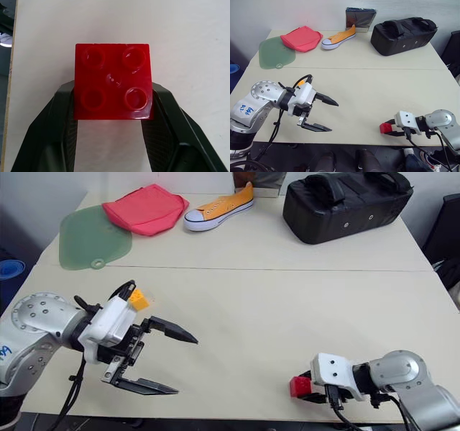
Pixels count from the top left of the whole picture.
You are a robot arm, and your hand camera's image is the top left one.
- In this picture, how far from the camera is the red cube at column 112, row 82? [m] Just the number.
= 0.075
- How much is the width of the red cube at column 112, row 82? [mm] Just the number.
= 32
